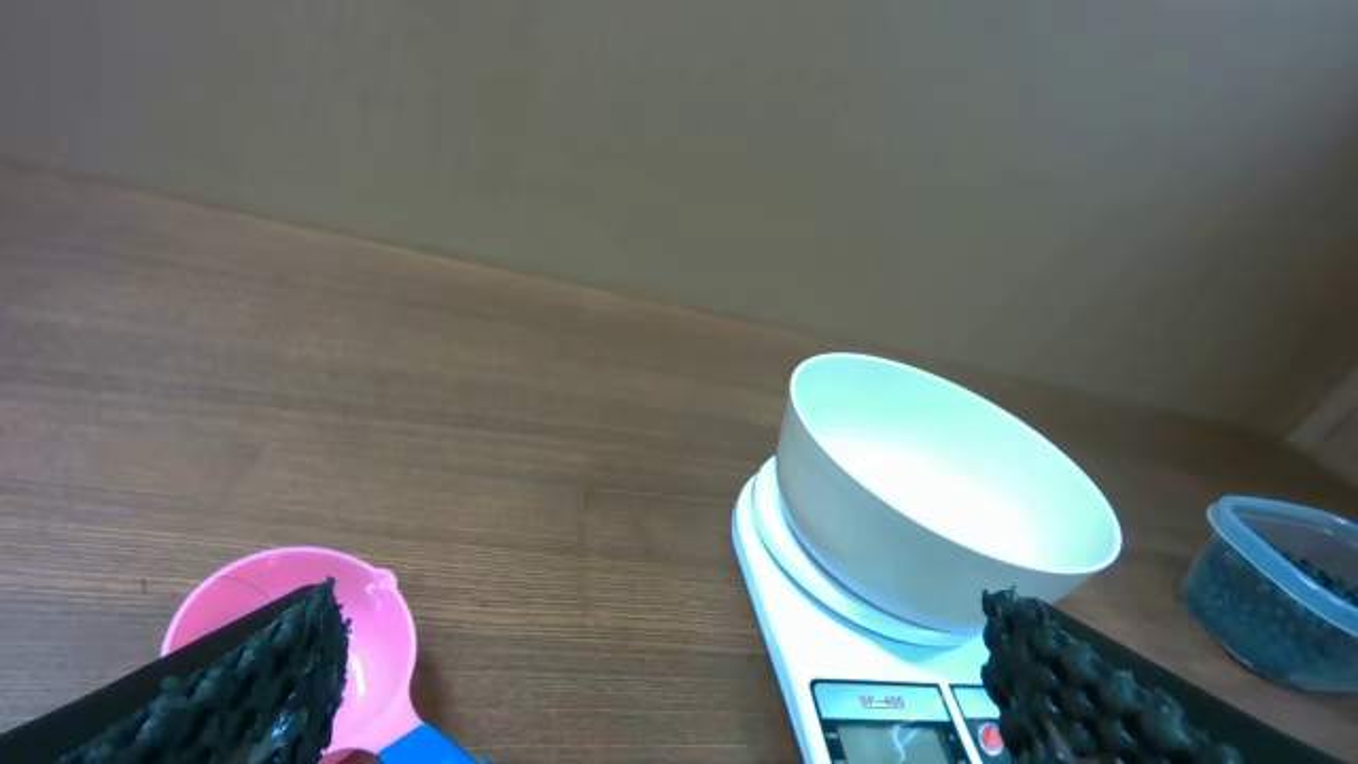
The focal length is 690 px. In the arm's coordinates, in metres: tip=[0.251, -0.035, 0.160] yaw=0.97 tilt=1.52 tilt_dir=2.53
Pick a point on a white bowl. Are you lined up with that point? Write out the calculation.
White bowl: pixel (930, 495)
Where the gripper would land if lowered vertically: below the image
Offset right in the image ≈ 0.191 m
Offset up in the image ≈ 0.254 m
Image right, in the arm's axes = (cos(yaw), sin(yaw)) = (cos(0.97), sin(0.97)) = (0.565, 0.825)
Image up, in the arm's axes = (-sin(yaw), cos(yaw)) = (-0.825, 0.565)
Move = offset right × image right + offset up × image up = 0.191 × (0.565, 0.825) + 0.254 × (-0.825, 0.565) = (-0.102, 0.301) m
New position = tip + move = (0.251, -0.035) + (-0.102, 0.301) = (0.149, 0.266) m
Length of the move = √((-0.102)² + 0.301²) = 0.318 m
Lined up (within 0.02 m)? 0.318 ≥ 0.02, so no
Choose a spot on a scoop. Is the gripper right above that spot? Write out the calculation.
Scoop: pixel (378, 728)
Where the gripper would land if lowered vertically: below the image
Offset right in the image ≈ -0.055 m
Offset up in the image ≈ 0.069 m
Image right, in the arm's axes = (cos(yaw), sin(yaw)) = (cos(0.97), sin(0.97)) = (0.565, 0.825)
Image up, in the arm's axes = (-sin(yaw), cos(yaw)) = (-0.825, 0.565)
Move = offset right × image right + offset up × image up = -0.055 × (0.565, 0.825) + 0.069 × (-0.825, 0.565) = (-0.088, -0.006) m
New position = tip + move = (0.251, -0.035) + (-0.088, -0.006) = (0.163, -0.041) m
Length of the move = √((-0.088)² + (-0.006)²) = 0.088 m
Lined up (within 0.02 m)? 0.088 ≥ 0.02, so no
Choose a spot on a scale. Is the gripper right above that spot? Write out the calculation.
Scale: pixel (879, 678)
Where the gripper would land if lowered vertically: below the image
Offset right in the image ≈ 0.138 m
Offset up in the image ≈ 0.135 m
Image right, in the arm's axes = (cos(yaw), sin(yaw)) = (cos(0.97), sin(0.97)) = (0.565, 0.825)
Image up, in the arm's axes = (-sin(yaw), cos(yaw)) = (-0.825, 0.565)
Move = offset right × image right + offset up × image up = 0.138 × (0.565, 0.825) + 0.135 × (-0.825, 0.565) = (-0.033, 0.190) m
New position = tip + move = (0.251, -0.035) + (-0.033, 0.190) = (0.218, 0.155) m
Length of the move = √((-0.033)² + 0.190²) = 0.193 m
Lined up (within 0.02 m)? 0.193 ≥ 0.02, so no
